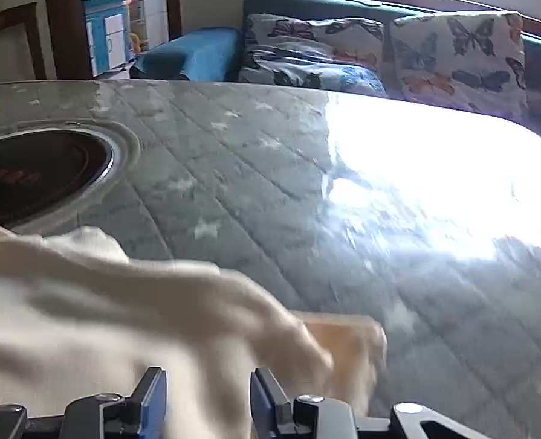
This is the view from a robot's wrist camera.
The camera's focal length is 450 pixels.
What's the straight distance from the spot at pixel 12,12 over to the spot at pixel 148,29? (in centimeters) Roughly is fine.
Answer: 215 centimeters
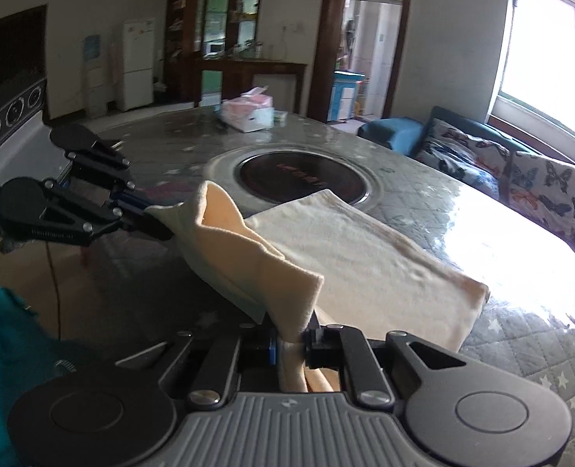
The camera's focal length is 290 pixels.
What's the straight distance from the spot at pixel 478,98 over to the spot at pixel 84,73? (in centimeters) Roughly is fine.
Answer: 491 centimeters
